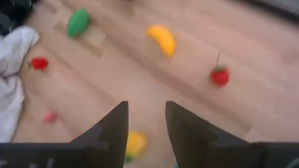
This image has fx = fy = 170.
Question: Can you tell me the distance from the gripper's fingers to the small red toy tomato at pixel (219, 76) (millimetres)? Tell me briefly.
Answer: Approximately 305 mm.

